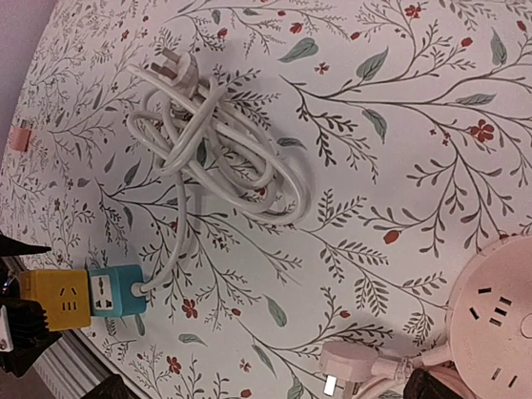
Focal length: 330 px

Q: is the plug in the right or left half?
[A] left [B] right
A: A
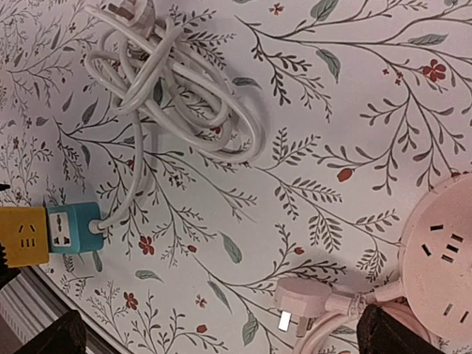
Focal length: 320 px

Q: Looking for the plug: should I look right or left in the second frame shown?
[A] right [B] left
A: B
